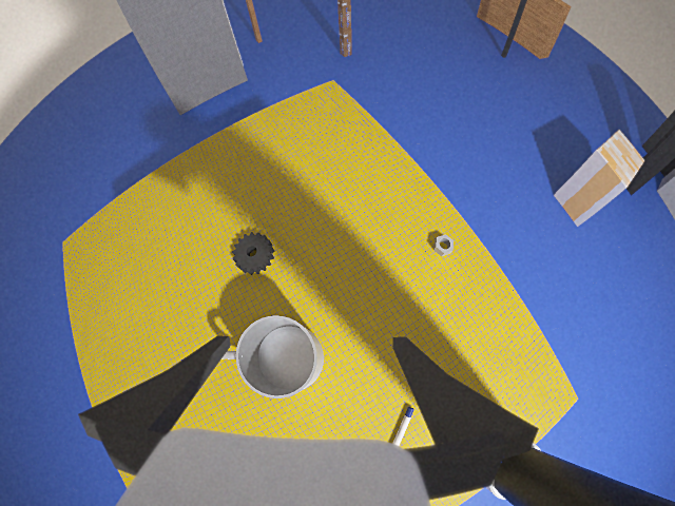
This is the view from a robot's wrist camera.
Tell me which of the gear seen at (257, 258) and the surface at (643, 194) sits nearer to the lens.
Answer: the gear seen at (257, 258)
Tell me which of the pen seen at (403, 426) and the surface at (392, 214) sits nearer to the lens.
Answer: the pen seen at (403, 426)
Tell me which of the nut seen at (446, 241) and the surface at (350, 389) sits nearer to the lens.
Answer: the surface at (350, 389)
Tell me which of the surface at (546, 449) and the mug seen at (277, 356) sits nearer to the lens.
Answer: the mug seen at (277, 356)
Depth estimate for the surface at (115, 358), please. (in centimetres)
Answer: ~36.4 centimetres
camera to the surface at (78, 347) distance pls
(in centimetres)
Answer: ~37.0 centimetres
